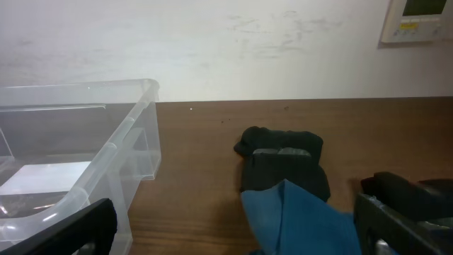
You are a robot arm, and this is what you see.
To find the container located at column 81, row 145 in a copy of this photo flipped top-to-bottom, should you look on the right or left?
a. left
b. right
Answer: a
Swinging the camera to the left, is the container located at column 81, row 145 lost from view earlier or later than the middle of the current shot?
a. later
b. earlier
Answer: a
